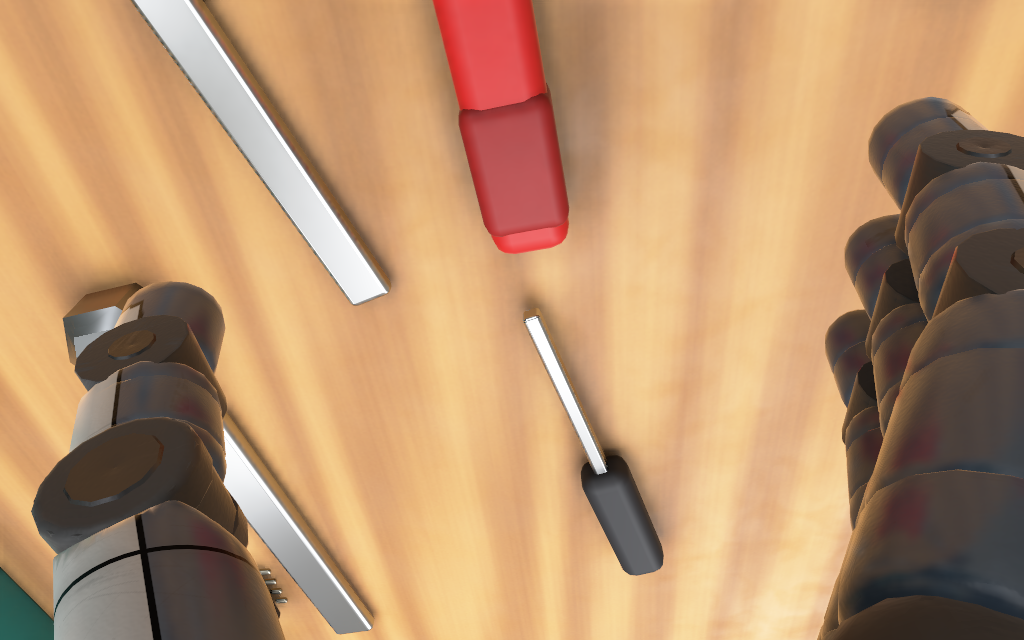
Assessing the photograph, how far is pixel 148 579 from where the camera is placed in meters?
0.07

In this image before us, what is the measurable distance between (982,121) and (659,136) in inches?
4.67

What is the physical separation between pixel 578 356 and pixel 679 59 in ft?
0.45

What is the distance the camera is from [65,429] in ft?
1.09

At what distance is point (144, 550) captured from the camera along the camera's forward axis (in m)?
0.08

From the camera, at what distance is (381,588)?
0.42 metres

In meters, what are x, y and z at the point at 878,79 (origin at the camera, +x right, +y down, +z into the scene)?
(0.130, -0.086, 0.226)

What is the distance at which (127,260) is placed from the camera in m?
0.27

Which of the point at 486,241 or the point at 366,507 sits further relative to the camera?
the point at 366,507

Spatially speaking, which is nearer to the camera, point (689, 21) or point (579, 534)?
point (689, 21)

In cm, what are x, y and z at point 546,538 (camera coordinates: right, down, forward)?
(2.1, 13.2, 38.4)

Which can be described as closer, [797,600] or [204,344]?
[204,344]

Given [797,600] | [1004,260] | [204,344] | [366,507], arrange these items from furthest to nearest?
[797,600], [366,507], [204,344], [1004,260]

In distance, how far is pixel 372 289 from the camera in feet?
0.89

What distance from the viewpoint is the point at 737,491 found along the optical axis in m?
0.36

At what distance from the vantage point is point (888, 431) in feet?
0.20

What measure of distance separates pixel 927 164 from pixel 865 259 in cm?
3.1

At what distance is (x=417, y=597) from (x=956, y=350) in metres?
0.42

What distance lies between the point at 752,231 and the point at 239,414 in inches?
10.23

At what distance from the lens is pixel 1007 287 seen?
65 mm

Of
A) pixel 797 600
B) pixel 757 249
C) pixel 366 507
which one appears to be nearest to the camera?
pixel 757 249

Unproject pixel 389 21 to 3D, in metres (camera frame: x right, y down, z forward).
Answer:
(-0.042, -0.101, 0.216)
